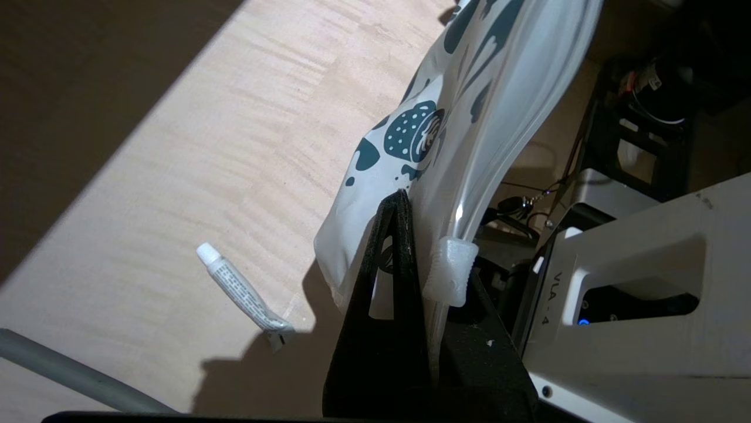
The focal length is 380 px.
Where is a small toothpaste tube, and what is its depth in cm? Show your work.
Location: (244, 294)
Opposite edges: (201, 244), (282, 337)
Span in the image = sqrt((282 - 201)^2 + (337 - 244)^2) = 123 px
Physical span ≈ 7.0 cm
Distance from the camera = focal length * physical span / span in the image = 380 * 7.0 / 123 = 21.6 cm
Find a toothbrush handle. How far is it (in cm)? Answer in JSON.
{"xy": [58, 371], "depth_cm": 19.0}
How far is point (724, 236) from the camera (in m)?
0.249
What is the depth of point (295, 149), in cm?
25.4
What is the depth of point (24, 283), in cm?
19.9
